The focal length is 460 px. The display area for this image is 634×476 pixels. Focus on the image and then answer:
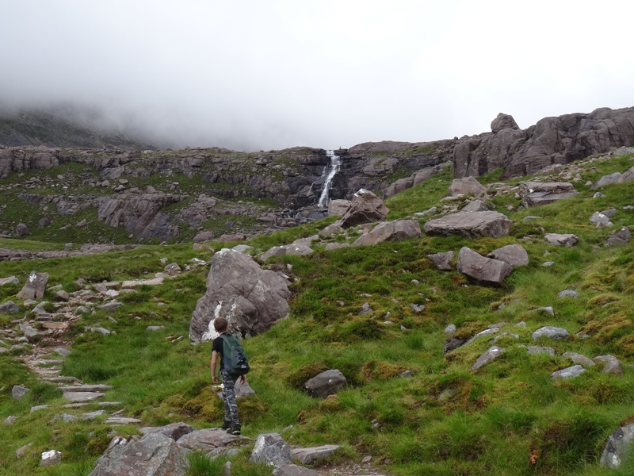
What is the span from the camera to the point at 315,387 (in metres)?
12.1

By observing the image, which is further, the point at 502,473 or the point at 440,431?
the point at 440,431

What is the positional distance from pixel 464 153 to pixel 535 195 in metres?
37.6

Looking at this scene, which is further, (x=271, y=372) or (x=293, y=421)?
(x=271, y=372)

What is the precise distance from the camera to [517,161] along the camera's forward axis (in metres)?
57.4

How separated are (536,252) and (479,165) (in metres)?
47.6

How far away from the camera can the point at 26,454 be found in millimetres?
9586

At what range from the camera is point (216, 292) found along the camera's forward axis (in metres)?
19.1

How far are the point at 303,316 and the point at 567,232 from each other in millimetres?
14572

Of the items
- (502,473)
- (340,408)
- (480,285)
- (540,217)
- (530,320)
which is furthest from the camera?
(540,217)

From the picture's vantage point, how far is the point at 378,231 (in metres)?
26.4

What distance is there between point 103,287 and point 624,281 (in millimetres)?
23757

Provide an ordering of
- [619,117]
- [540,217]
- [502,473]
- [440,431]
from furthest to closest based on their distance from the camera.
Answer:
[619,117] > [540,217] > [440,431] > [502,473]

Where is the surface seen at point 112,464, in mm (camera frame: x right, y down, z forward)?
(-3121, 3447, 6945)

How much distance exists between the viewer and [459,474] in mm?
7102

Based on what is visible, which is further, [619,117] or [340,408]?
[619,117]

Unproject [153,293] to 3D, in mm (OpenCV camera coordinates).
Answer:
(-8576, 2928, 23891)

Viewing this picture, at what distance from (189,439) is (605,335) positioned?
367 inches

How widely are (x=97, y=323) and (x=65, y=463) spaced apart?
42.8ft

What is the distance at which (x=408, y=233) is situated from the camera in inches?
1014

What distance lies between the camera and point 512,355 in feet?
33.4

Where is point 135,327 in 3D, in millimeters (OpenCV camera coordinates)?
(-8125, 4000, 20453)

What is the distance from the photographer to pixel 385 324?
1611cm
